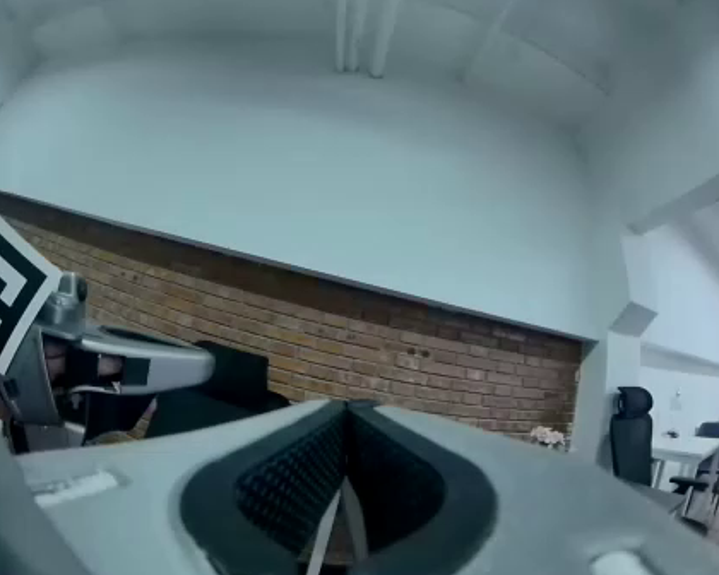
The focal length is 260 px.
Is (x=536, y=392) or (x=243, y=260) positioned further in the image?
(x=536, y=392)

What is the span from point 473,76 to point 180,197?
2127 millimetres

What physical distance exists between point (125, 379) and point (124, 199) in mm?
1413

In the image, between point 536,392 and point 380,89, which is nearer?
point 536,392

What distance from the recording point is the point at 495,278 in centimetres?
119.7

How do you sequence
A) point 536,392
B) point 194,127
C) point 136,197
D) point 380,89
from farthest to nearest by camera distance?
point 380,89 > point 536,392 > point 194,127 > point 136,197

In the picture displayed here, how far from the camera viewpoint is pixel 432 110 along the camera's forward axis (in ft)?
4.599

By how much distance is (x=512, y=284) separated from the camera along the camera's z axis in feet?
3.962

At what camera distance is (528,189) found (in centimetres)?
138.8

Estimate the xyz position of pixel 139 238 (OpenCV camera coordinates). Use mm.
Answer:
(-1134, -238, 1070)

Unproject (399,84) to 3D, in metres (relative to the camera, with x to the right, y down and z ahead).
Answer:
(0.278, -1.328, 1.414)

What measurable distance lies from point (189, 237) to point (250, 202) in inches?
12.39

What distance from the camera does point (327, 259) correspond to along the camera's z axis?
3.529 feet

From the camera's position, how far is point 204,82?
1184mm

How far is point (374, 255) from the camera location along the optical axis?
111.4 cm

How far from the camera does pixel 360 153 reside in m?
1.228

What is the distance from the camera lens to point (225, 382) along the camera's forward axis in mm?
860

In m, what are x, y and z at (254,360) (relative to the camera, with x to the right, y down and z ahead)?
(-0.394, 0.278, 0.920)

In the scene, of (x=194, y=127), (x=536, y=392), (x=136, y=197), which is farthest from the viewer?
(x=536, y=392)

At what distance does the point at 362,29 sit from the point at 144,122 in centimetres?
139.2

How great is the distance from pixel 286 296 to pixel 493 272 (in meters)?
1.000

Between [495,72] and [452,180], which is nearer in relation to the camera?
[452,180]

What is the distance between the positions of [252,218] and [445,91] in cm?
156.6
